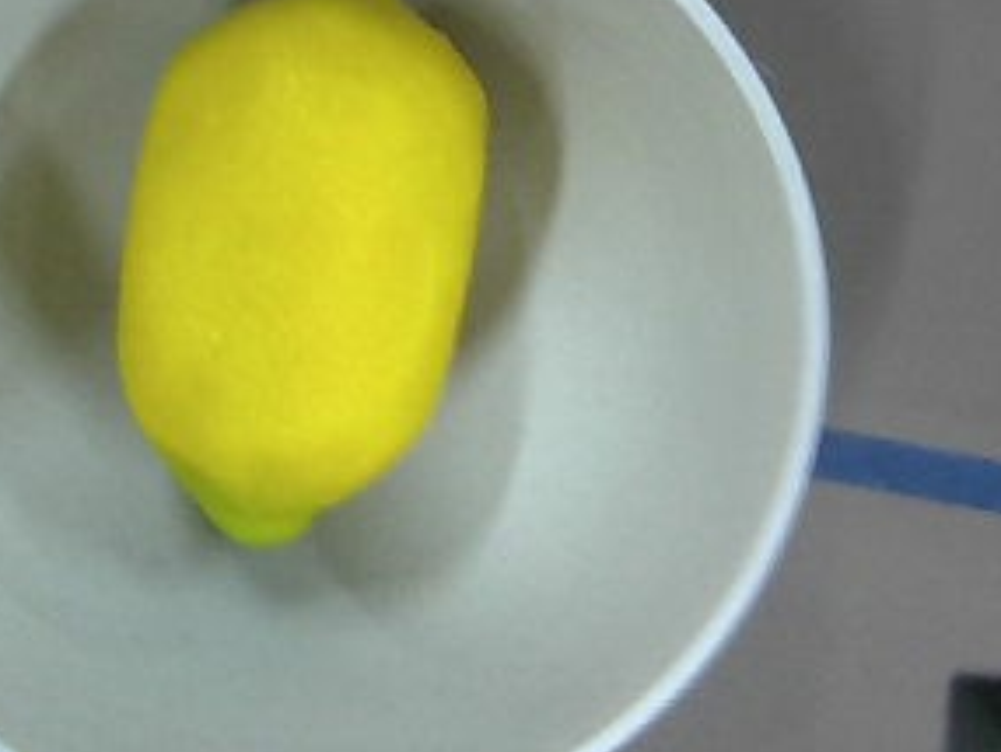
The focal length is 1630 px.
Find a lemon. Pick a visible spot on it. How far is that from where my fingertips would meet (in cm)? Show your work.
Where the fingertips would meet: at (438, 722), depth ≈ 16.0 cm
Lemon: at (306, 187), depth ≈ 24.8 cm
Ahead = object depth - fingertip depth = 24.8 - 16.0 = 8.8 cm
Right of the fingertips ≈ -1.4 cm
Down from the fingertips ≈ -5.0 cm
Distance = sqrt(ahead^2 + right^2 + down^2) = sqrt(8.8^2 + (-1.4)^2 + (-5.0)^2) = 10.2 cm
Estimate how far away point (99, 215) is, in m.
0.300
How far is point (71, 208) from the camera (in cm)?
29.7
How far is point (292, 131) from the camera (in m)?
0.248
